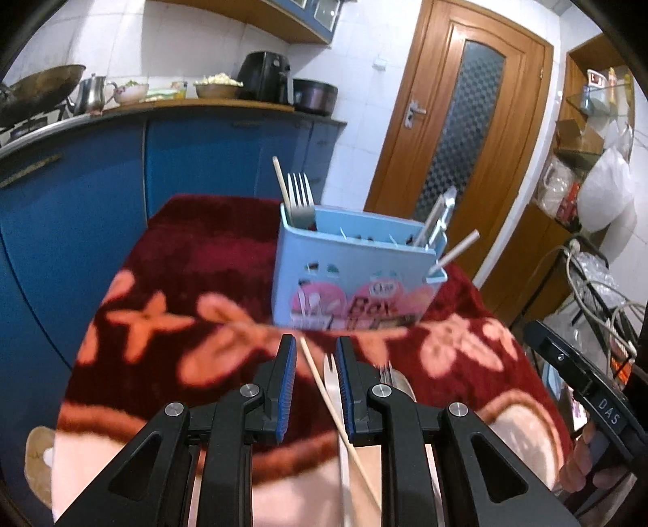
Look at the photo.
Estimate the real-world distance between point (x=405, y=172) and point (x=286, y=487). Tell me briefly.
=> My estimate is 61 inches.
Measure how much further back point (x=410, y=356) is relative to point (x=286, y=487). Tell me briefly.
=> Point (x=410, y=356) sits 5 inches further back.
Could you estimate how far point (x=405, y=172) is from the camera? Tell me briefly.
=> Looks like 53 inches.
